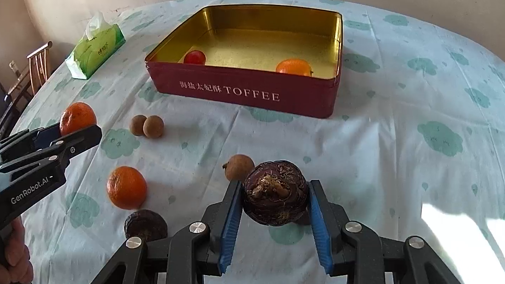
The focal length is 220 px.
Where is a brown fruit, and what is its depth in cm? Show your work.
Pixel: (239, 165)
Edge pixels: (227, 179), (249, 157)
Apparent size = sqrt((249 - 227)^2 + (179 - 157)^2) = 31 px
Physical size ≈ 2.5 cm
Distance from the camera = focal length * physical size / apparent size = 220 * 2.5 / 31 = 17.7 cm
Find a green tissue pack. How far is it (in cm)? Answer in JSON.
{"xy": [101, 39], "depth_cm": 32.4}
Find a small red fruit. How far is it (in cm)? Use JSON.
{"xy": [196, 57], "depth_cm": 26.8}
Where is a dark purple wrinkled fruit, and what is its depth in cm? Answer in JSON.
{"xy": [276, 199], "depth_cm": 10.6}
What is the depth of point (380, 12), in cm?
40.1
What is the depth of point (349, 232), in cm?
7.3
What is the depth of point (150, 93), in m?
0.265
